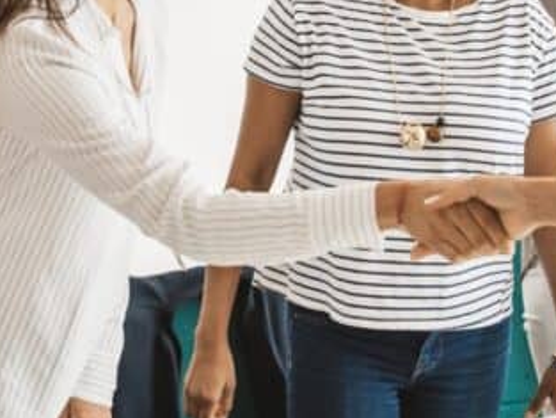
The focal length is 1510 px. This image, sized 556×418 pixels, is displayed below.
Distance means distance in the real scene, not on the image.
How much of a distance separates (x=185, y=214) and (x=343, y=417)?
54 centimetres

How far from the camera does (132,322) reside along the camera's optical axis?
3112 millimetres

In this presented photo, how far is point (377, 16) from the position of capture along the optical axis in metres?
2.37

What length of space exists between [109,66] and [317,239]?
347 mm

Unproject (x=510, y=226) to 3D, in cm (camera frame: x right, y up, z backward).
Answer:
(32, -2, -205)

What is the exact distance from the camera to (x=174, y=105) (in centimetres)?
385

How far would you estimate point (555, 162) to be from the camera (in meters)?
2.48

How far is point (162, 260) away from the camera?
377 centimetres

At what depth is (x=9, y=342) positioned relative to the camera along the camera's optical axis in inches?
72.0

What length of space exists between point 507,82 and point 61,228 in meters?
0.83

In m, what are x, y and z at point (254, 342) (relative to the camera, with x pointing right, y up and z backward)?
(-0.05, -0.29, -3.28)

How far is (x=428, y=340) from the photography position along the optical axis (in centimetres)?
229

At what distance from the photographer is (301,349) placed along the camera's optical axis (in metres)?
2.36

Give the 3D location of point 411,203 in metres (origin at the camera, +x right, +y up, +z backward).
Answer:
(0.18, 0.01, -2.06)

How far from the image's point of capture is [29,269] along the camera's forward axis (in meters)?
1.84
